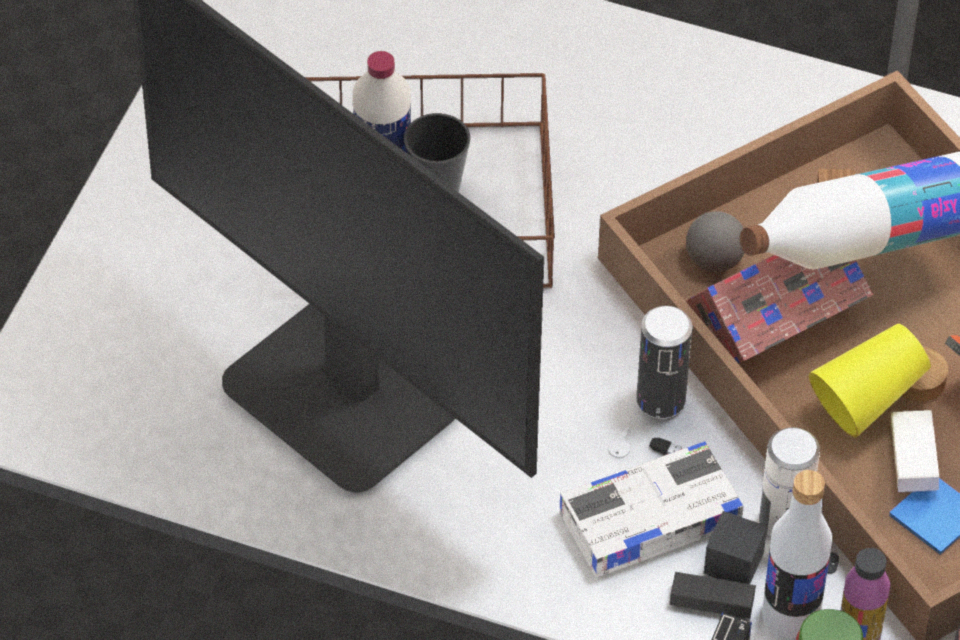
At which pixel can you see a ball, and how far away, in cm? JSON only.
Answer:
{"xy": [715, 241], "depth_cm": 386.3}

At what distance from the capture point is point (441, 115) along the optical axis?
3.949 metres

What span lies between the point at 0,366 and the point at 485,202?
1.874ft

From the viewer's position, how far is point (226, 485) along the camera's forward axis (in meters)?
3.734

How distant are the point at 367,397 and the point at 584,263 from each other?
12.00 inches

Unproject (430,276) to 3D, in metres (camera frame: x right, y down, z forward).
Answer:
(-0.048, -0.043, 3.485)

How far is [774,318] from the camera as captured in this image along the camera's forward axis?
378.2cm

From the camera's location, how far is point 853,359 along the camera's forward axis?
3.733m

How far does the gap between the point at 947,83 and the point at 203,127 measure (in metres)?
1.698

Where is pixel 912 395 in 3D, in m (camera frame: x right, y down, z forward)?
(0.461, 0.081, 3.800)

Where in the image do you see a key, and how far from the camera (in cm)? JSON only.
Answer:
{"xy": [620, 445], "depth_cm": 376.6}

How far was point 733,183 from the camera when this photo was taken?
155.62 inches

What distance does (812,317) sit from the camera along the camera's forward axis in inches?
149.40

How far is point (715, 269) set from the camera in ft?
12.738

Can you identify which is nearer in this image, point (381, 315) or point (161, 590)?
point (381, 315)

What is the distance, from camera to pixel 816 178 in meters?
3.997

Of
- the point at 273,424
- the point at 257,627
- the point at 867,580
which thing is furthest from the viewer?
the point at 257,627

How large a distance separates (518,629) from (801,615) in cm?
28.8

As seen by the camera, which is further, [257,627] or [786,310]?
[257,627]
